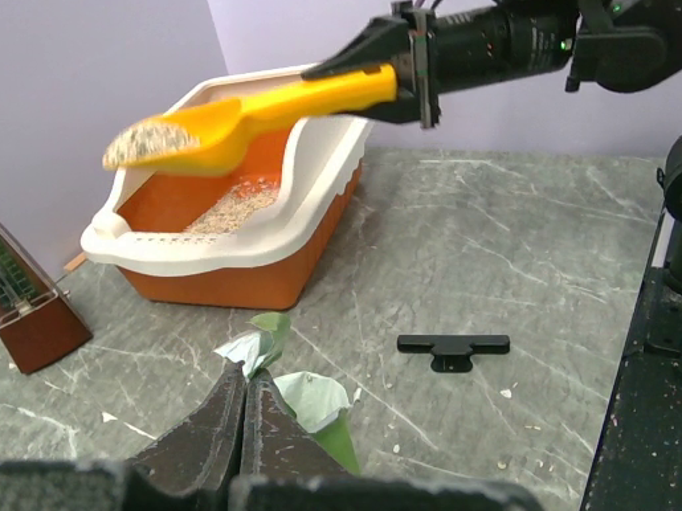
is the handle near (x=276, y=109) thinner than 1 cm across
no
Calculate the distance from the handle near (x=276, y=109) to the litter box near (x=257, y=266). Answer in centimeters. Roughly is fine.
approximately 19 cm
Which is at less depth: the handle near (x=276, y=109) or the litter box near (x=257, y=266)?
the handle
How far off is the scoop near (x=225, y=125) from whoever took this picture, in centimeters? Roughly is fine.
approximately 38 cm
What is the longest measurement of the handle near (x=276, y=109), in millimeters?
approximately 113 mm
